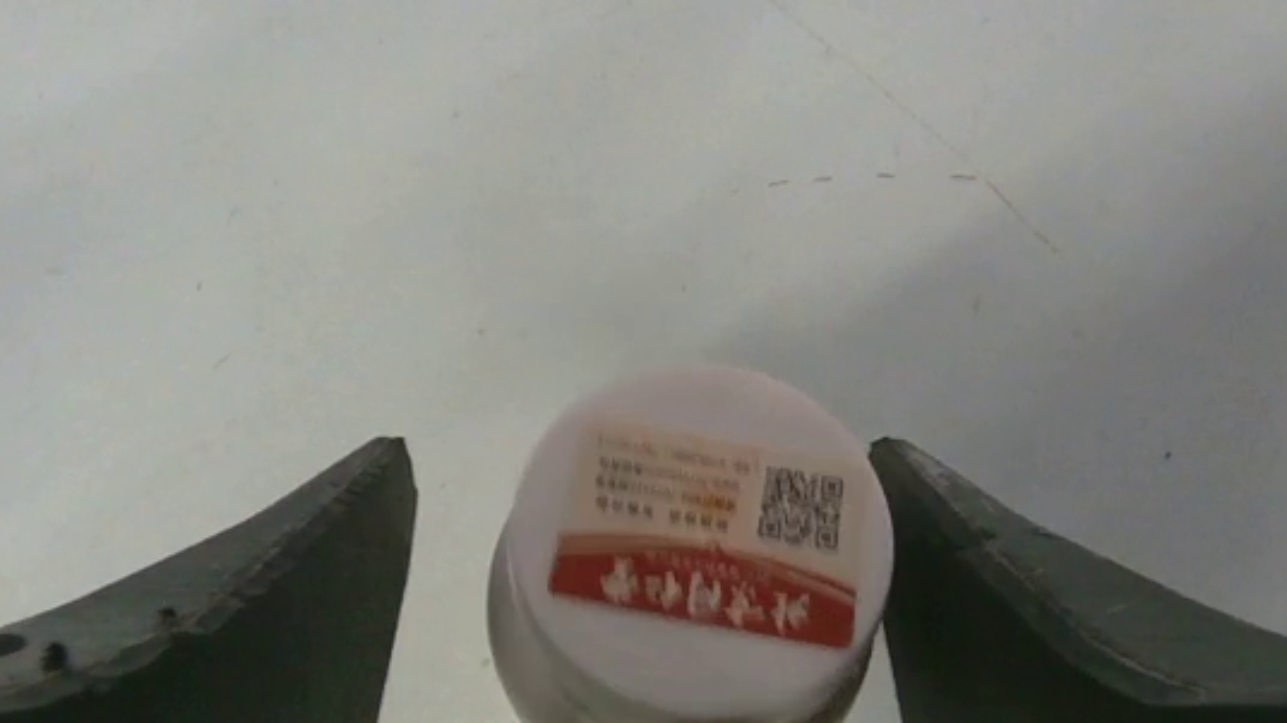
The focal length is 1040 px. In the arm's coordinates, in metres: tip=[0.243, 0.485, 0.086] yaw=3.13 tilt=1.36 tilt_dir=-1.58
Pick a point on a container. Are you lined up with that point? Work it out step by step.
Container: at (695, 558)
Where the gripper would land if lowered vertically: (638, 464)
Gap right in the image ≈ 0.005 m
Gap up in the image ≈ -0.025 m
Image right, in the arm's axes = (cos(yaw), sin(yaw)) = (cos(3.13), sin(3.13)) = (-1.000, 0.012)
Image up, in the arm's axes = (-sin(yaw), cos(yaw)) = (-0.012, -1.000)
Move = gap right * image right + gap up * image up = 0.005 * (-1.000, 0.012) + (-0.025) * (-0.012, -1.000) = (-0.005, 0.025) m
Goal = tip + move = (0.243, 0.485) + (-0.005, 0.025) = (0.238, 0.510) m
Distance to move = sqrt((-0.005)^2 + 0.025^2) = 0.025 m
Lined up (within 0.02 m)? 0.025 >= 0.02, so no
